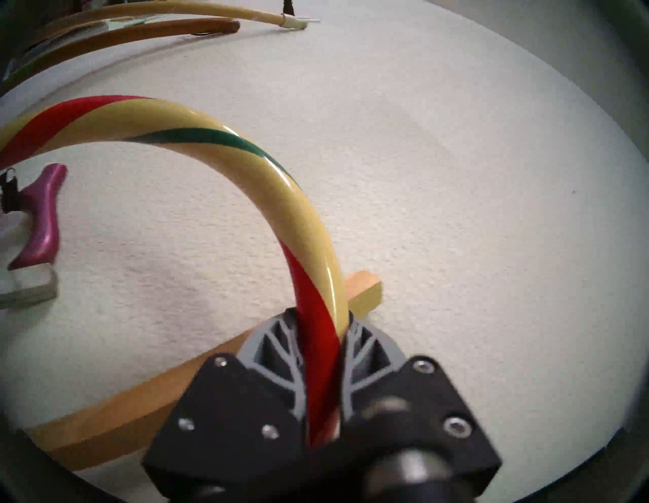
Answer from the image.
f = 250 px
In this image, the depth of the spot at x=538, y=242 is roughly 0.220 metres.
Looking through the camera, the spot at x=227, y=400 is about 0.062 metres away.
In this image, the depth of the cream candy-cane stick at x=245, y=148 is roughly 0.092 metres.
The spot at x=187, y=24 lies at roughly 0.377 metres from the camera.
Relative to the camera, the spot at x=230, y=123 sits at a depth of 0.258 metres.
